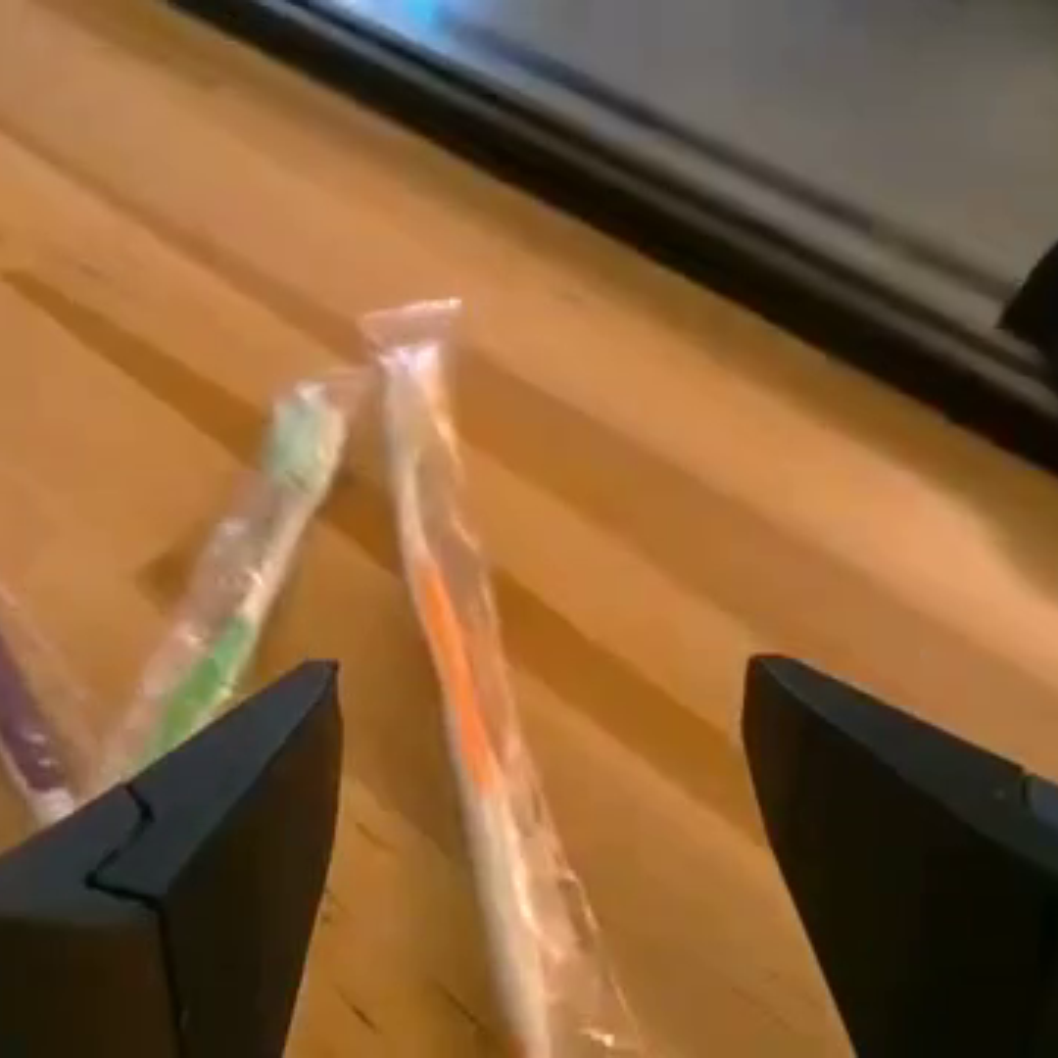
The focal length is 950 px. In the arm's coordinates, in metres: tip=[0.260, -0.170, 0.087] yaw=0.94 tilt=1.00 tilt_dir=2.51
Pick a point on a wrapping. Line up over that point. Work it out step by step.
Wrapping: at (571, 1018)
Going straight down, the gripper lands at: (523, 913)
Gap right in the picture ≈ 0.009 m
Gap up in the picture ≈ -0.019 m
Picture right, in the arm's axes = (cos(yaw), sin(yaw)) = (cos(0.94), sin(0.94)) = (0.590, 0.808)
Picture up, in the arm's axes = (-sin(yaw), cos(yaw)) = (-0.808, 0.590)
Move = gap right × picture right + gap up × picture up = 0.009 × (0.590, 0.808) + (-0.019) × (-0.808, 0.590) = (0.021, -0.004) m
New position = tip + move = (0.260, -0.170) + (0.021, -0.004) = (0.281, -0.174) m
Distance to move = √(0.021² + (-0.004)²) = 0.021 m
Lined up before the move (within 0.02 m)? 0.021 ≥ 0.02, so no
